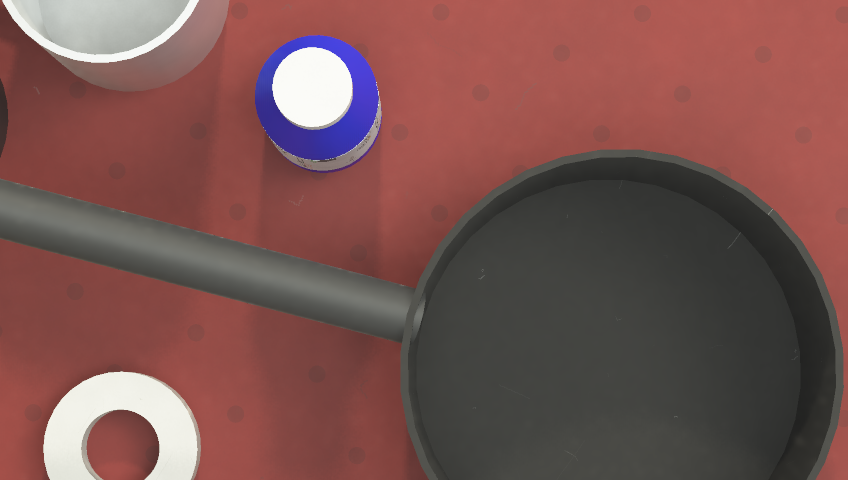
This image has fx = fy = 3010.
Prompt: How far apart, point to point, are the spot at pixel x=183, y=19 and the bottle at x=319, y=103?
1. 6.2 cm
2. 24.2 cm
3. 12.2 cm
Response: 1. 6.2 cm

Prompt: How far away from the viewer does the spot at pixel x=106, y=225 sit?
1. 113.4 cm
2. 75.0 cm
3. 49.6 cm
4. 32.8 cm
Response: 1. 113.4 cm

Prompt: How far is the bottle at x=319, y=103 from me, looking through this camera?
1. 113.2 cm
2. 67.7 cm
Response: 1. 113.2 cm

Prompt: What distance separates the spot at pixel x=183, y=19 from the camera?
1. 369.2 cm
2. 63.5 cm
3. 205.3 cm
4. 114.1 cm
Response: 4. 114.1 cm

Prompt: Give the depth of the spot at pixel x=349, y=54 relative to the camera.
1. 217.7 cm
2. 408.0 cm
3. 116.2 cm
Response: 3. 116.2 cm

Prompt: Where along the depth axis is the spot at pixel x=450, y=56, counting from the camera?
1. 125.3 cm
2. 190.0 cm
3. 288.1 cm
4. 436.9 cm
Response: 1. 125.3 cm

